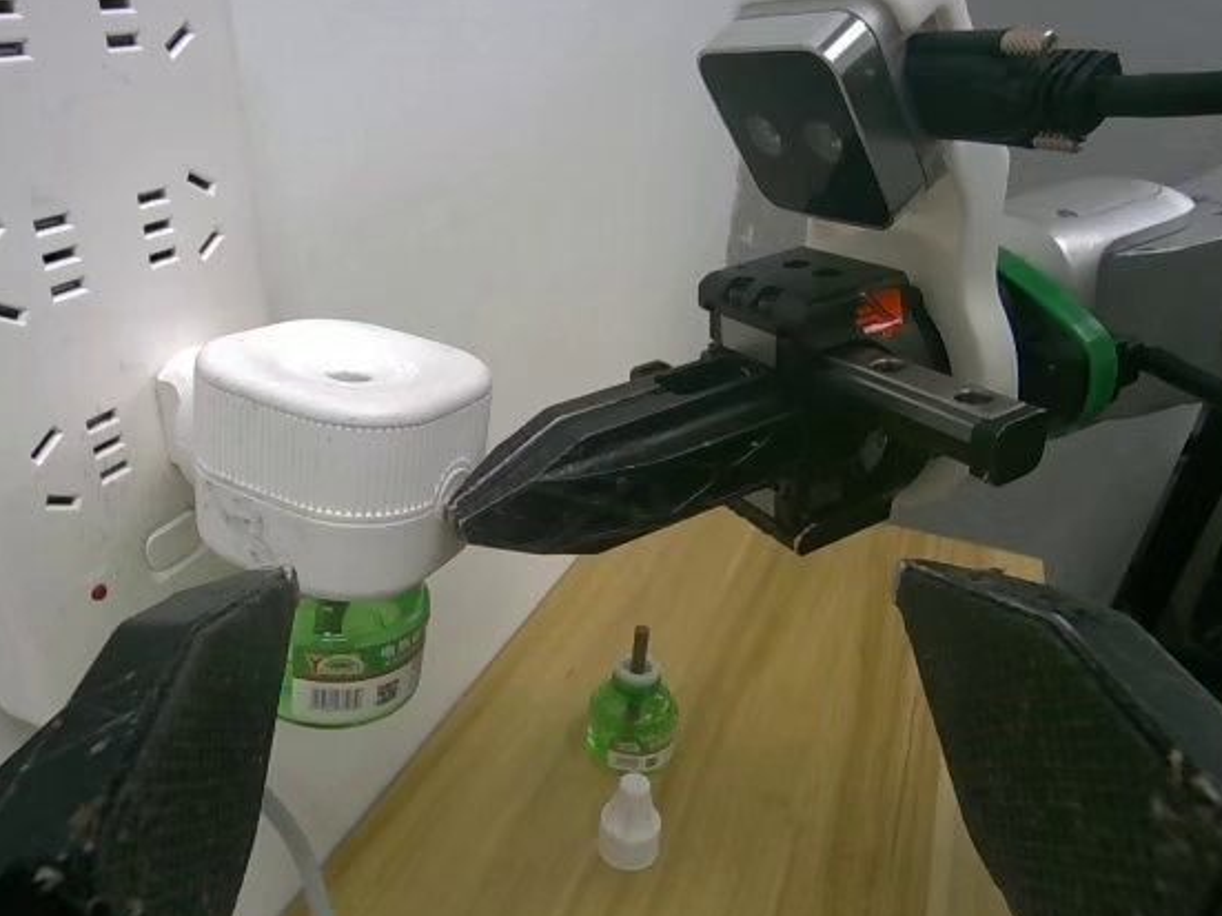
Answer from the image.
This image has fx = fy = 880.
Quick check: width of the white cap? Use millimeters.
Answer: approx. 25 mm
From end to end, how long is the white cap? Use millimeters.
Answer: approx. 41 mm
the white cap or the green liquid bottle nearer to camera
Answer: the green liquid bottle
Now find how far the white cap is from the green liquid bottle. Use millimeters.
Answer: approx. 229 mm
